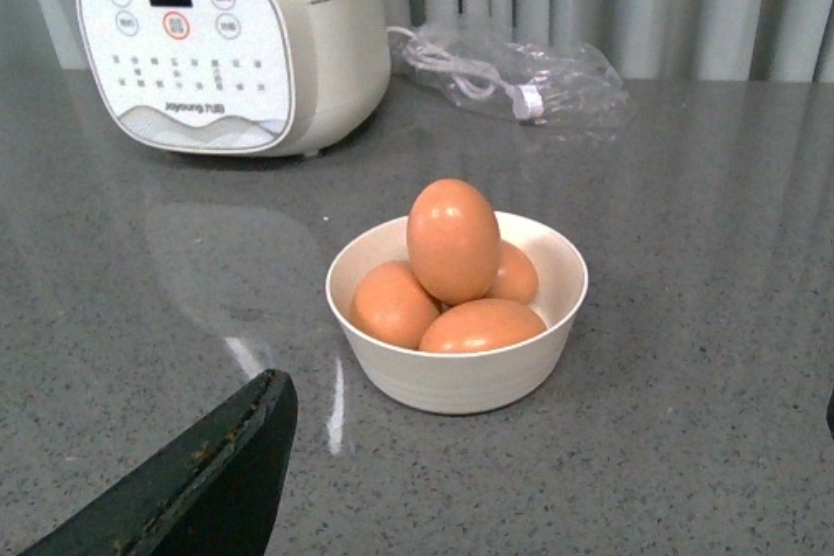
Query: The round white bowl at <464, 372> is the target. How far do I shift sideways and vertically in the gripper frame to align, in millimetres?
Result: The gripper should go 21 millimetres to the left and 106 millimetres down.
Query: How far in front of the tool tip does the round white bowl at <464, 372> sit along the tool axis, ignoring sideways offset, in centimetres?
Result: Roughly 12.4 centimetres.
